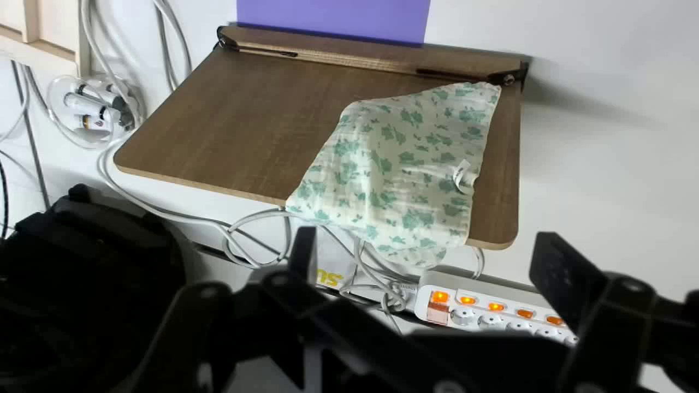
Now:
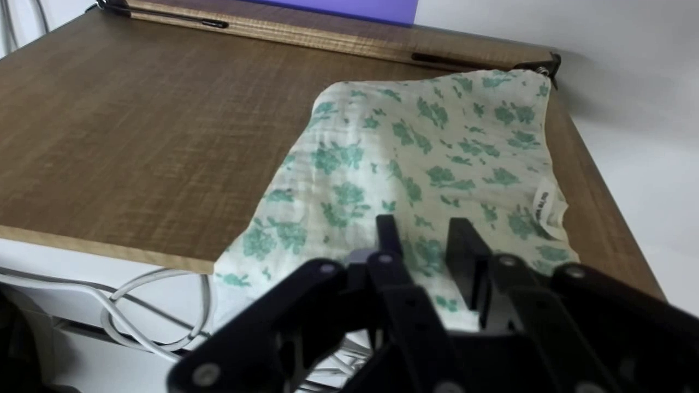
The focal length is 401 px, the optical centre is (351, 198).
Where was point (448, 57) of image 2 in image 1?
[441, 70]
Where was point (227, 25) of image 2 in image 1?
[297, 54]
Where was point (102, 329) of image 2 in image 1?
[223, 252]
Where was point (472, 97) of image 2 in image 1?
[445, 104]
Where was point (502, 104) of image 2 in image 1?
[464, 108]
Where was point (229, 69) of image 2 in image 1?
[297, 88]
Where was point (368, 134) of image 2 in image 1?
[363, 135]
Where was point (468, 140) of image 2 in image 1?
[434, 134]
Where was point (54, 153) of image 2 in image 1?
[211, 145]
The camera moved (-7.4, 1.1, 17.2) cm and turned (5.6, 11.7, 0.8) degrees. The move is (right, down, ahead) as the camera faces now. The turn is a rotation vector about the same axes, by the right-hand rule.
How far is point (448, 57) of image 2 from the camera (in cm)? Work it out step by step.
In image 1: (441, 70)
Lens distortion: small
Without the rotation = (441, 70) rotated by (-5.6, -11.7, -0.8) degrees = (355, 114)
Parallax in x = 355 - 448 = -93 px
Pixels from centre = 355 - 351 = 4 px
Depth = (focal length * move right - pixels from centre * move ahead) / parallax = (401 * (-7.4) - 4 * 17.2) / (-93) = (-2967.4 - 68.8) / (-93) = -3036.2 / (-93) = 32.6 cm
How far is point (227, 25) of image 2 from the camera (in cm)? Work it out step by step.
In image 1: (297, 54)
Lens distortion: small
Without the rotation = (297, 54) rotated by (-5.6, -11.7, -0.8) degrees = (211, 92)
Parallax in y = 92 - 25 = 67 px
Pixels from centre = 92 - 198 = -106 px
Depth = (focal length * move down - pixels from centre * move ahead) / parallax = (401 * 1.1 - (-106) * 17.2) / 67 = (441.1 - (-1823.2)) / 67 = 2264.3 / 67 = 33.8 cm
